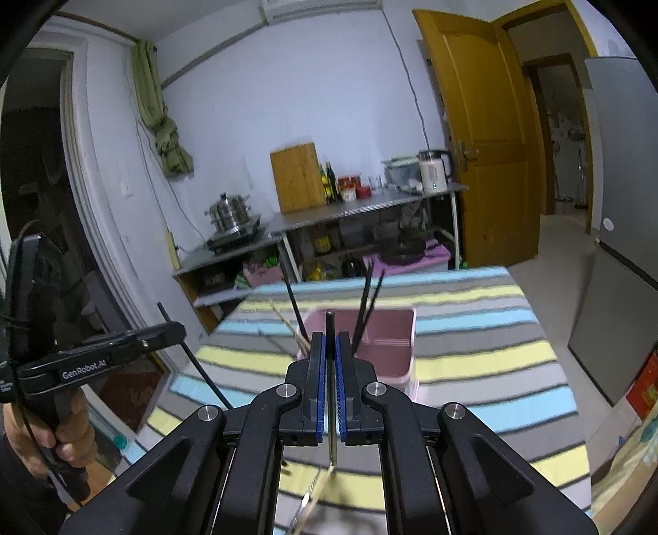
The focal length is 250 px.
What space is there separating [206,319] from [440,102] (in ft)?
7.534

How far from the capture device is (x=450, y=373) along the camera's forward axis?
34.0 cm

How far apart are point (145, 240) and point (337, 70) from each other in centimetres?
164.0

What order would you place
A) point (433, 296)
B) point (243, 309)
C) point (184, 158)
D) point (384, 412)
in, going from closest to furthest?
point (384, 412), point (433, 296), point (243, 309), point (184, 158)

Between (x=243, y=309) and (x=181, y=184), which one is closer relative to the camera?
(x=243, y=309)

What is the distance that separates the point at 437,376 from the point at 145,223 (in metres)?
1.554

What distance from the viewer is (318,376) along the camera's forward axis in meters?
0.086

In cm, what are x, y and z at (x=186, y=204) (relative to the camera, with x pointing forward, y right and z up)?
(163.4, -105.2, 53.4)

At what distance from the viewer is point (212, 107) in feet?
4.471

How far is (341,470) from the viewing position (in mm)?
256

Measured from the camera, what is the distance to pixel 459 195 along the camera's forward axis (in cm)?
141.6

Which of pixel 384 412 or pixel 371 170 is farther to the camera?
pixel 371 170

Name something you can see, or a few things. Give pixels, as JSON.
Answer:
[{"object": "light wooden utensil", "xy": [313, 494]}]

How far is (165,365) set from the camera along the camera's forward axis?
4.254 feet

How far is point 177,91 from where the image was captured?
125.2cm

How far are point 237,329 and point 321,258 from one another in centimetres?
117.9

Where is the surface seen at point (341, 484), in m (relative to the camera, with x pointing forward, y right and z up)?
(0.237, 0.017, -0.260)

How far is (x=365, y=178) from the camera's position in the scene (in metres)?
1.648
